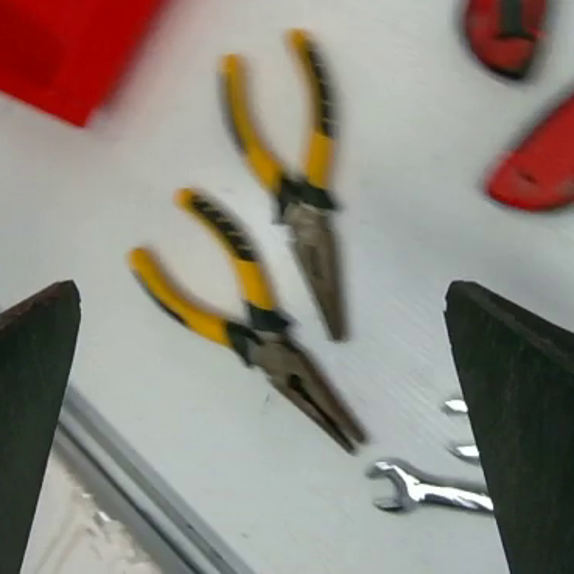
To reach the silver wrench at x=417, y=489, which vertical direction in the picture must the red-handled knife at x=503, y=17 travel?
down
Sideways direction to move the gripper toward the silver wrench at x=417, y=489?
right
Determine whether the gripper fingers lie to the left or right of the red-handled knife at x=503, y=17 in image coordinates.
left
